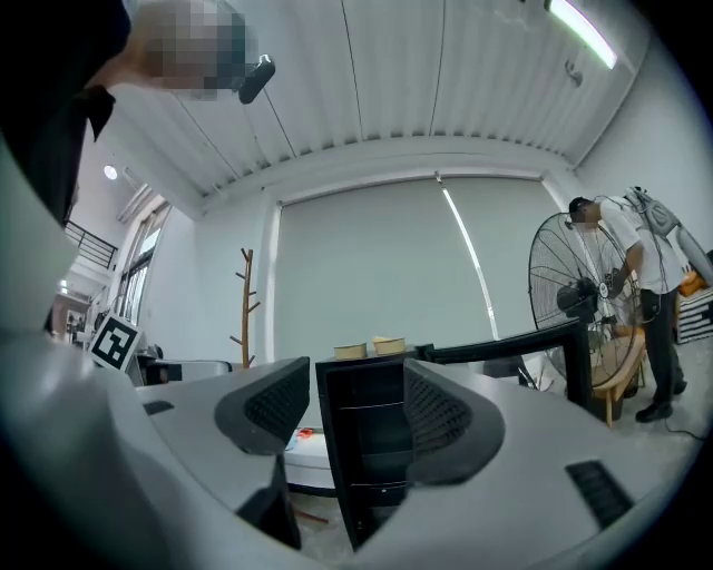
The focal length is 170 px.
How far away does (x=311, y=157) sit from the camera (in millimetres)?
1466

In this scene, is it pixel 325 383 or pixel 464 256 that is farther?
pixel 464 256

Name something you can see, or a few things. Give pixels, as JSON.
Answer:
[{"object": "fridge", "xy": [374, 444]}]

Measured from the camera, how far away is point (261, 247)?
129.5 centimetres

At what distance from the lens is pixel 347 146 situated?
144.5 centimetres

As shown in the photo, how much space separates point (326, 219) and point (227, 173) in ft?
4.48

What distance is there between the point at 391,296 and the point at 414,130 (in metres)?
1.68

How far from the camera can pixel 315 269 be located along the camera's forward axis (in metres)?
1.37

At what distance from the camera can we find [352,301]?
1253 millimetres

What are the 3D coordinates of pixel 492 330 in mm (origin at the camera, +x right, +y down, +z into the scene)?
(1011, 375, 1045)

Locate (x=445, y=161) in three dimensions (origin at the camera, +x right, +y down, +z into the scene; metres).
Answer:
(0.877, -1.203, 1.393)

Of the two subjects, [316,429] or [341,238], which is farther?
[341,238]

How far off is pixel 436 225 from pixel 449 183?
601mm

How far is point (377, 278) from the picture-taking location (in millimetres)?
1281

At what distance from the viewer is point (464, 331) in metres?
1.08

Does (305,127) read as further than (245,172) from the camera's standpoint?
No

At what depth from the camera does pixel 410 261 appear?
4.227 feet

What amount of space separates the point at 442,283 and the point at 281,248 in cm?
143.0
